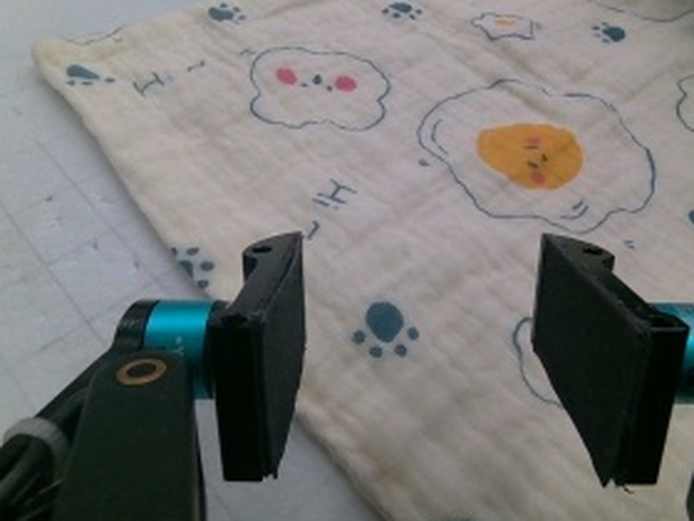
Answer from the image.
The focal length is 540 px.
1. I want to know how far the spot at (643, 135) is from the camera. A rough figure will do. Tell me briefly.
Its depth is about 20 cm.
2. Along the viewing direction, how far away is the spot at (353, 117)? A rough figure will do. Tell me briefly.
Roughly 20 cm.
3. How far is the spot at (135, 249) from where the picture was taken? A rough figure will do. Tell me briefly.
16 cm, roughly.
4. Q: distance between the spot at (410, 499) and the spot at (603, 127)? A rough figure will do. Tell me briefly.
Somewhere around 16 cm.
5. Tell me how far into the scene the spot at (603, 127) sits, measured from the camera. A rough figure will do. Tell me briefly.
Close to 21 cm.
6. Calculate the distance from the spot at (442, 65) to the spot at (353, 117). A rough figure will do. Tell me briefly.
Roughly 5 cm in a straight line.
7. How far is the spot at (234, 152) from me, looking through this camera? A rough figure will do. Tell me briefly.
The depth is 18 cm.
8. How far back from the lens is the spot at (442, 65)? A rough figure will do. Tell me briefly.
22 cm.
